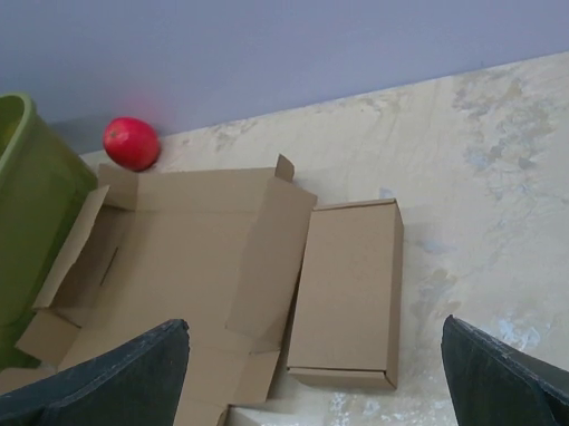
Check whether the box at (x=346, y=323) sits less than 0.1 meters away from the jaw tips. No
